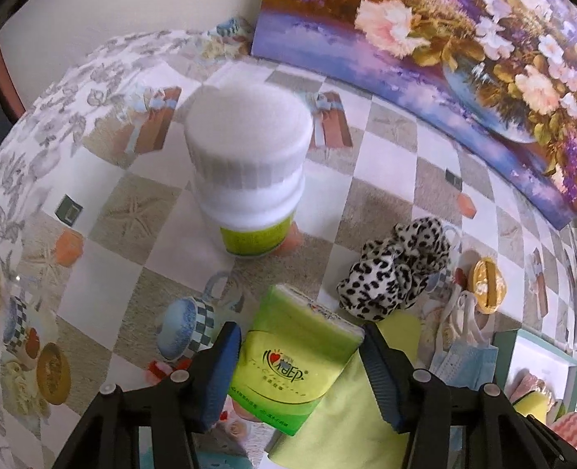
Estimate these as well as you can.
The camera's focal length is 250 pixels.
(1) Between the surface at column 476, row 330 and the surface at column 451, row 165, how far is it? Use a full sentence.
Solution: The surface at column 476, row 330 lies at a distance from the surface at column 451, row 165 of about 18.6 centimeters.
(2) Using depth, how far is the surface at column 190, row 98 from the surface at column 248, row 298? Use a full sentence.
Solution: Between the surface at column 190, row 98 and the surface at column 248, row 298, the distance is 21.6 centimeters.
(3) Less than 10 centimeters from the camera: is that where the surface at column 476, row 330 is?
Solution: no
(4) Compare the depth of the surface at column 398, row 441 and the surface at column 431, row 129; which is closer to the camera? Use a full sentence.
Solution: Between the surface at column 398, row 441 and the surface at column 431, row 129, the lens is nearest to the surface at column 398, row 441.
(5) Is the surface at column 405, row 112 less than 40 centimeters away from where the picture was taken?
Solution: yes
